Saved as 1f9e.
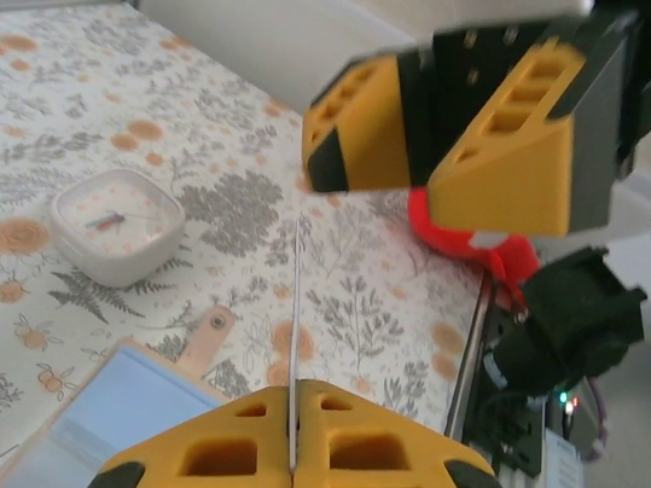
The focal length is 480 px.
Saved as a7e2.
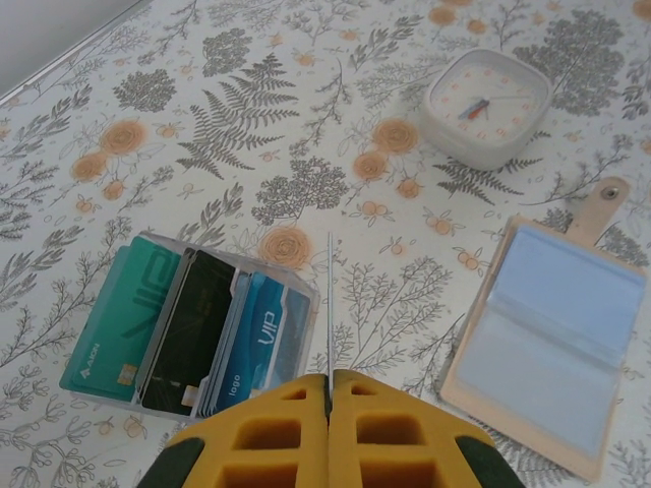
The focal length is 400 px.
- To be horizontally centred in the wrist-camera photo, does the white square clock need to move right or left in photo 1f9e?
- Right
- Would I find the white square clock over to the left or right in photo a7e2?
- Right
